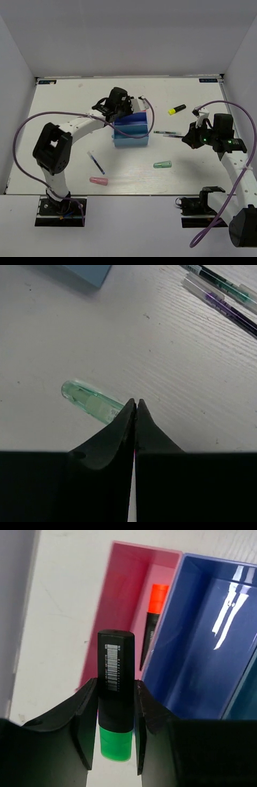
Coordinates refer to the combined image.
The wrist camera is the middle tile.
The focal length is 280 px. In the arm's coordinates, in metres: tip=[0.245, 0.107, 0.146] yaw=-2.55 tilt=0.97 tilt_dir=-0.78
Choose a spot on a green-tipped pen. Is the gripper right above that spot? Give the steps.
Green-tipped pen: pixel (204, 271)
Spot straight below the gripper: (178, 398)
Offset right in the picture ~ 0.027 m
Offset up in the picture ~ 0.126 m
Picture right, in the arm's axes = (cos(yaw), sin(yaw)) = (cos(-2.55), sin(-2.55)) = (-0.830, -0.558)
Picture up, in the arm's axes = (-sin(yaw), cos(yaw)) = (0.558, -0.830)
Move = offset right * picture right + offset up * picture up = 0.027 * (-0.830, -0.558) + 0.126 * (0.558, -0.830) = (0.048, -0.120) m
Target = tip + move = (0.245, 0.107) + (0.048, -0.120) = (0.293, -0.013) m
Length of the move = sqrt(0.048**2 + (-0.120)**2) = 0.129 m
Lined up (within 0.02 m)? 0.129 >= 0.02, so no
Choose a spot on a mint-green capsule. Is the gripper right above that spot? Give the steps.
Mint-green capsule: pixel (88, 401)
Spot straight below the gripper: (178, 398)
Offset right in the picture ~ -0.097 m
Offset up in the picture ~ -0.004 m
Picture right, in the arm's axes = (cos(yaw), sin(yaw)) = (cos(-2.55), sin(-2.55)) = (-0.830, -0.558)
Picture up, in the arm's axes = (-sin(yaw), cos(yaw)) = (0.558, -0.830)
Move = offset right * picture right + offset up * picture up = -0.097 * (-0.830, -0.558) + (-0.004) * (0.558, -0.830) = (0.078, 0.057) m
Target = tip + move = (0.245, 0.107) + (0.078, 0.057) = (0.323, 0.164) m
Length of the move = sqrt(0.078**2 + 0.057**2) = 0.097 m
Lined up (within 0.02 m)? 0.097 >= 0.02, so no
